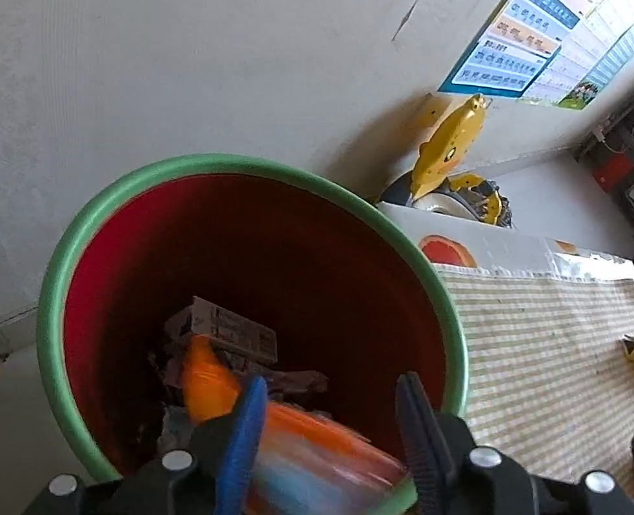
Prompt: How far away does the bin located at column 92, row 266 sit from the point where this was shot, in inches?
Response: 8.0

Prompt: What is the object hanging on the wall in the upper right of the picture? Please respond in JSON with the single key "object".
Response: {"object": "calendar"}

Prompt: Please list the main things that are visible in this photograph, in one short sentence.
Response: The photograph shows a round green-rimmed bin with a red interior, some discarded packaging, a blurred orange item, gripper fingers, a yellow object, a checked cloth and a wall calendar.

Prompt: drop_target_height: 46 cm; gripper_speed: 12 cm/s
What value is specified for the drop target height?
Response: 46 cm

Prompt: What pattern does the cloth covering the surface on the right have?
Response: A checked pattern.

